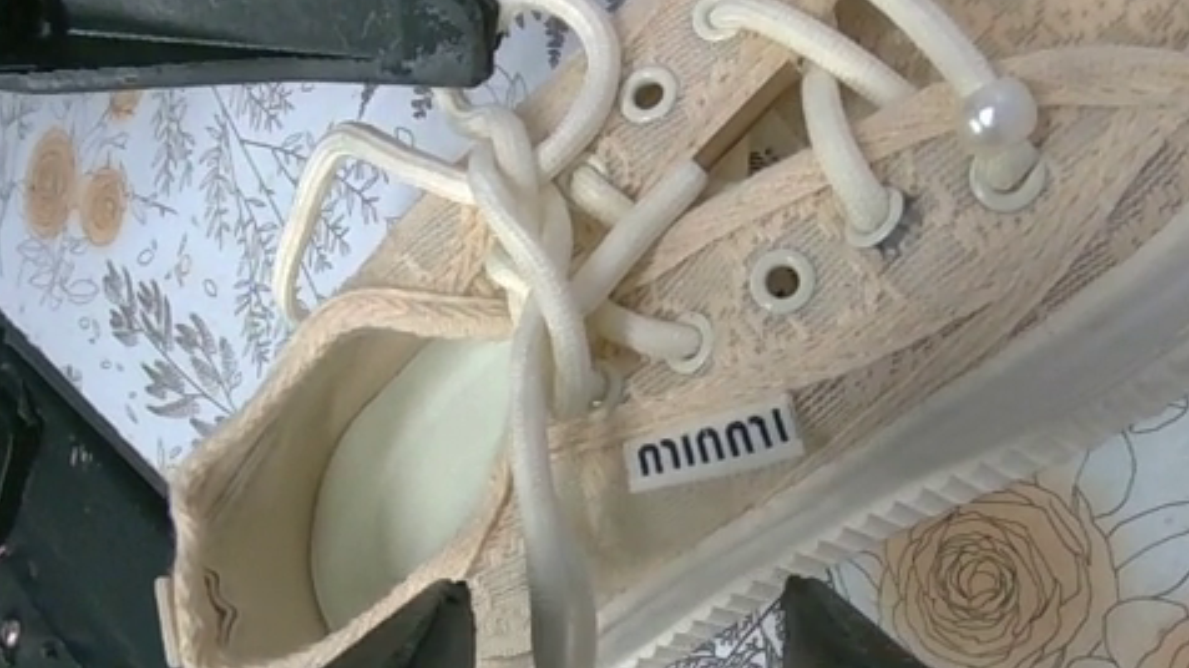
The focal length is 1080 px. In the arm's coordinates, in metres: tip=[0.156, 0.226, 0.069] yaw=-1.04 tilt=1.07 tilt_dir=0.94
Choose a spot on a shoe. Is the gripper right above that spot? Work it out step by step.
Shoe: at (918, 195)
Going straight down, the gripper lands at: (625, 603)
Offset right in the image ≈ 0.039 m
Offset up in the image ≈ 0.053 m
Image right, in the arm's axes = (cos(yaw), sin(yaw)) = (cos(-1.04), sin(-1.04)) = (0.506, -0.862)
Image up, in the arm's axes = (-sin(yaw), cos(yaw)) = (0.862, 0.506)
Move = offset right × image right + offset up × image up = 0.039 × (0.506, -0.862) + 0.053 × (0.862, 0.506) = (0.065, -0.007) m
Target = tip + move = (0.156, 0.226) + (0.065, -0.007) = (0.221, 0.219) m
Length of the move = √(0.065² + (-0.007)²) = 0.065 m
Lined up (within 0.02 m)? 0.065 ≥ 0.02, so no
